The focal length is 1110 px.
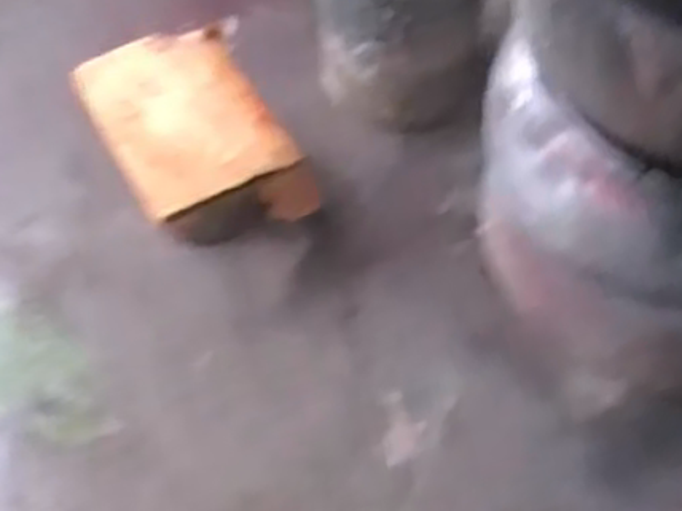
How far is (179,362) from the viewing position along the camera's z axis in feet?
5.386

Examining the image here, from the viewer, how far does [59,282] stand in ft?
5.775

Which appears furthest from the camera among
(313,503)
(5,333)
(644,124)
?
(5,333)

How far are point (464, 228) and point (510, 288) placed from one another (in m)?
0.287

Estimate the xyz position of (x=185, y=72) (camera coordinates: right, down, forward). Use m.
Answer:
(-0.234, -0.277, 1.678)

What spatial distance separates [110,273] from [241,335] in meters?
0.276

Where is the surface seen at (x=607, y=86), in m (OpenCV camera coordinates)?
(0.328, -0.208, 1.349)

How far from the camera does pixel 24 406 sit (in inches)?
63.65

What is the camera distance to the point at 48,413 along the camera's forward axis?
1.608 m

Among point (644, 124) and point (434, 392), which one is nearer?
point (644, 124)

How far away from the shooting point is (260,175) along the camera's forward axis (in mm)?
1542

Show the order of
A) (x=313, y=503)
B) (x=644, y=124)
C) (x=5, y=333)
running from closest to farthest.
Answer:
(x=644, y=124)
(x=313, y=503)
(x=5, y=333)

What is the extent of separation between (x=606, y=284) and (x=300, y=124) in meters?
0.684

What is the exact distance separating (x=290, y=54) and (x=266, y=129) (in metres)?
0.362

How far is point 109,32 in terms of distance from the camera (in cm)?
203.7

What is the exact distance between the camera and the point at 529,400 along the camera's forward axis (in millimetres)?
1585

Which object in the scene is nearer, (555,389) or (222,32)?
(555,389)

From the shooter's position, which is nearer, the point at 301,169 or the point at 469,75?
the point at 301,169

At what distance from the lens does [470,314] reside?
1595 millimetres

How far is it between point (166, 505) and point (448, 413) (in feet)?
1.358

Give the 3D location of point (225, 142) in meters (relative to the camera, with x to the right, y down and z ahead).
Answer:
(-0.164, -0.161, 1.580)

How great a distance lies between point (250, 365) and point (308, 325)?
100mm

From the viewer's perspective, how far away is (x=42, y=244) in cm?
180.8
